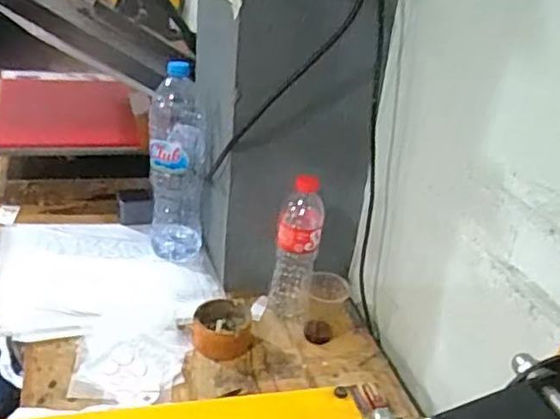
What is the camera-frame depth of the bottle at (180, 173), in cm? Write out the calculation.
Edge pixels: (177, 60), (177, 262)
Real size across the line of sight ≈ 33.1 cm
Size in pixels = 262 - 60 = 202 px
Focal length ≈ 630 px
Depth = focal length * real size / size in pixels = 630 * 33.1 / 202 = 103.2 cm
